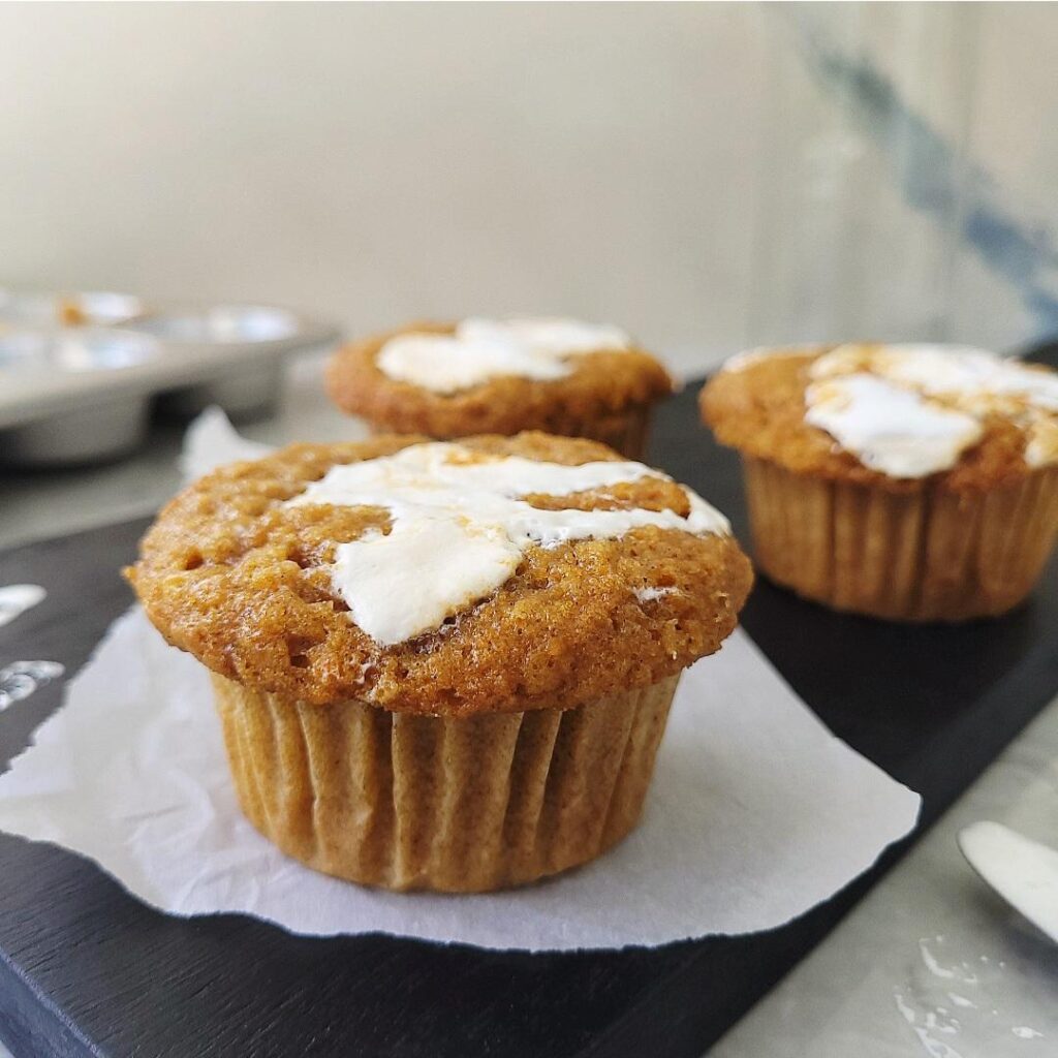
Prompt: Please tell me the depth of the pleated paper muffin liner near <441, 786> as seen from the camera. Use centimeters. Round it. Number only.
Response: 23

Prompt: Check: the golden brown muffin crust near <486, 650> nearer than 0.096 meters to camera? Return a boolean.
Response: False

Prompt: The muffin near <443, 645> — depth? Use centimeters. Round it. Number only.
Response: 21

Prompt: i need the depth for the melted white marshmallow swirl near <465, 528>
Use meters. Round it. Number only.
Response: 0.23

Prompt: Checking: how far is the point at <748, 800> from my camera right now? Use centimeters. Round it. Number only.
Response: 25

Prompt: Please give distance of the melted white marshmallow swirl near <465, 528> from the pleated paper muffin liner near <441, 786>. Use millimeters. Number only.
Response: 34

